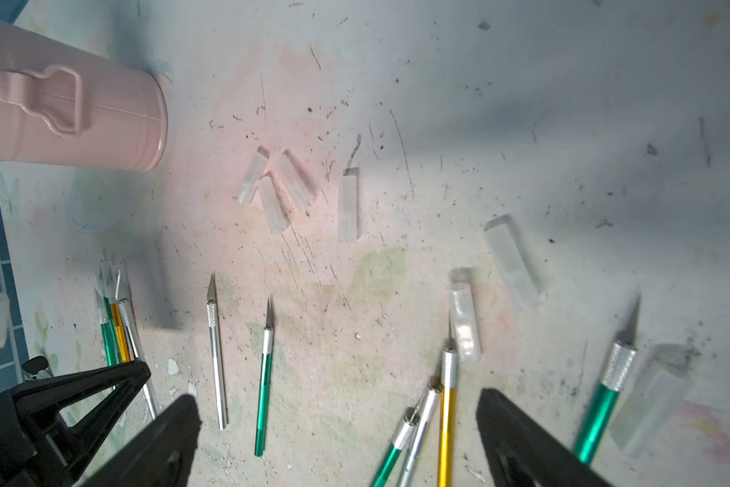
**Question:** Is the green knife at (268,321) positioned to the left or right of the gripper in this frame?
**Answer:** Left.

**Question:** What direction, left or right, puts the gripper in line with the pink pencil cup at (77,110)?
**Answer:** Left.

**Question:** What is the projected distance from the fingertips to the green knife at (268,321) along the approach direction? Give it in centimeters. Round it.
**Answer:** 12 cm.

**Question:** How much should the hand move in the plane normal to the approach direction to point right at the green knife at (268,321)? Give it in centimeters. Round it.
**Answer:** Left: 5 cm; down: 8 cm.

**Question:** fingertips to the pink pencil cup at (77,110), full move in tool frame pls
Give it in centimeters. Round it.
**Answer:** Left: 19 cm; up: 7 cm; forward: 17 cm.

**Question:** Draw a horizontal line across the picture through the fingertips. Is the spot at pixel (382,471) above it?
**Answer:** No.

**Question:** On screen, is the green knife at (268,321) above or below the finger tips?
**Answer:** Above.

